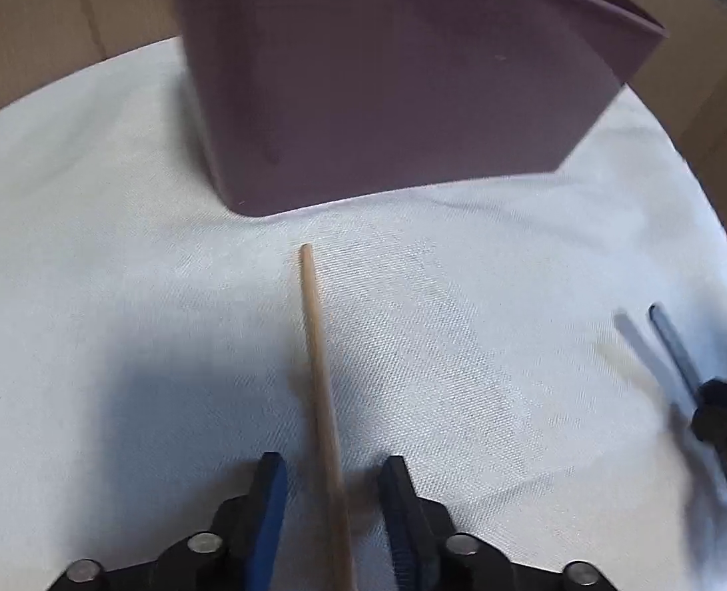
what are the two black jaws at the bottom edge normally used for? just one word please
grasping
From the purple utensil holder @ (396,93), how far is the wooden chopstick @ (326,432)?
Best guess: 11 cm.
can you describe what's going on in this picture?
a thin wooden stick lies on a pale cloth, with its lower end between two black jaws at the bottom of the view. a dark purple container stands behind it, and a thin grey rod with a black part attached is off to the right.
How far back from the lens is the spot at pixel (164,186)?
16 cm.
